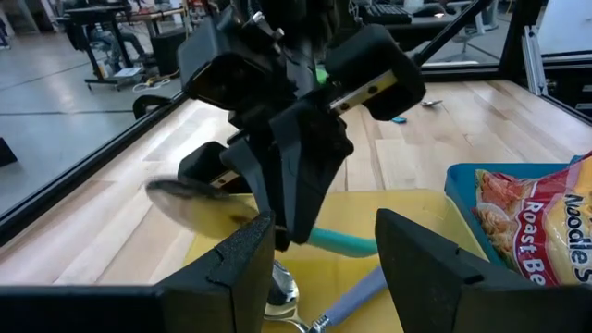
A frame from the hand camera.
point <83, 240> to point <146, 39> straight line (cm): 507.5
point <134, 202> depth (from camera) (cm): 36.8
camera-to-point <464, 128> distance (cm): 47.1
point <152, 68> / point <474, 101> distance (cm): 464.3
